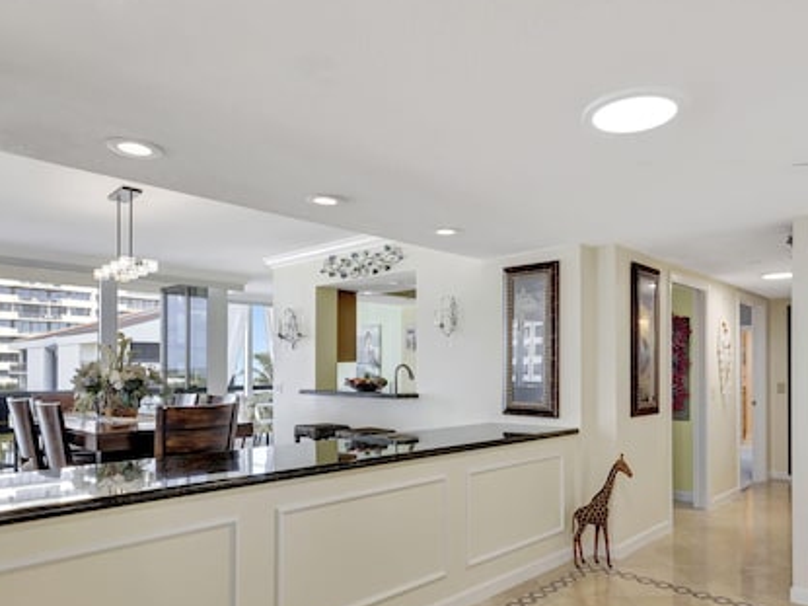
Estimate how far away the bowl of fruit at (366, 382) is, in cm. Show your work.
Edge pixels: (345, 382), (387, 382)
Physical size ≈ 38.5 cm
Size in pixels = 387 − 345 = 42 px
Focal length ≈ 600 px
Distance from the camera = focal length × physical size / size in pixels = 600 × 38.5 / 42 = 550.0 cm
